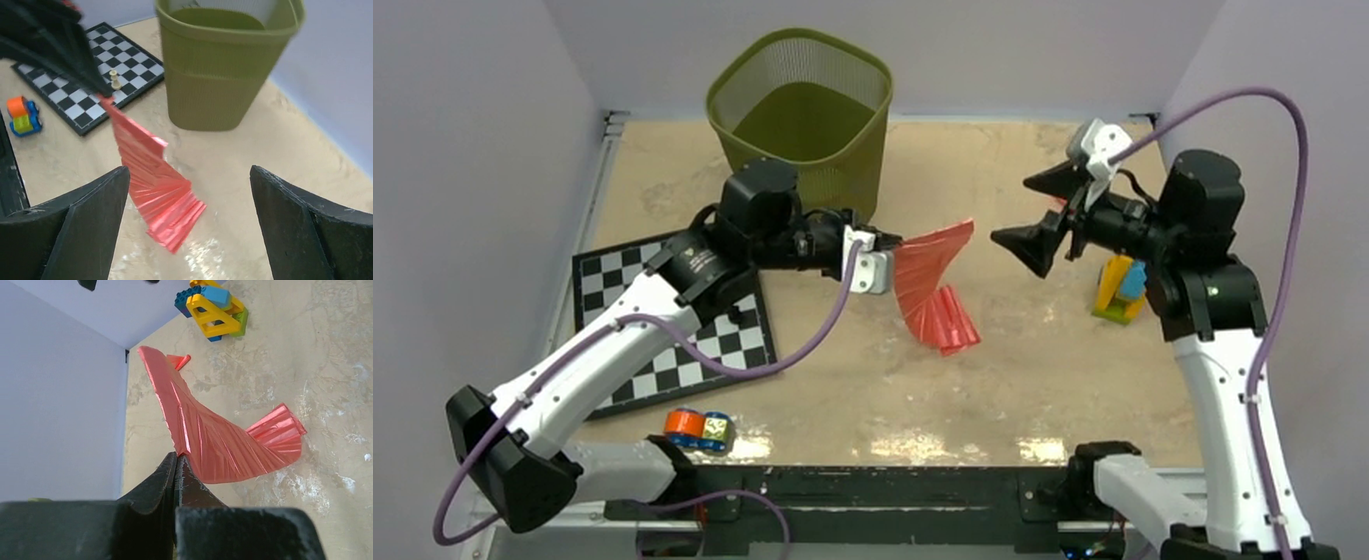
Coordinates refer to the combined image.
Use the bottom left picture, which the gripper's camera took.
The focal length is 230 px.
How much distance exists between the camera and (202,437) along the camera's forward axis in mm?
160

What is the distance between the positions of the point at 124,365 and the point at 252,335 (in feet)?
1.719

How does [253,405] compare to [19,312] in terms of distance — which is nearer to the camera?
[253,405]

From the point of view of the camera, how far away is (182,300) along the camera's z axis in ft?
1.592

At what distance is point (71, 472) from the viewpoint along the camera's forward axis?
1.993 ft

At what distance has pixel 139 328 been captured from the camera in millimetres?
799

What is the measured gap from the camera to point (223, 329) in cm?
52.6

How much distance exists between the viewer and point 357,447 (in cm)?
34.1

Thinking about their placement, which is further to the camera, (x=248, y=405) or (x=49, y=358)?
(x=49, y=358)

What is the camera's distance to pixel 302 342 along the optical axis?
0.437 metres

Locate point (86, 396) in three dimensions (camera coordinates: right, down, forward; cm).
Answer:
(-32.3, -7.9, 70.4)

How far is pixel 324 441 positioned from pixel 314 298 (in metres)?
0.289

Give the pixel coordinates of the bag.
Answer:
[221, 437]

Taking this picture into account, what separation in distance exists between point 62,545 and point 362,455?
0.411 m

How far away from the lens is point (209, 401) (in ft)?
1.794

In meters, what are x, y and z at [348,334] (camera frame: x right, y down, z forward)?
(0.275, -0.151, 0.389)

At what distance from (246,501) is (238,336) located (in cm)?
37.2

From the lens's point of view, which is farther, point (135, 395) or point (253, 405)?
point (135, 395)
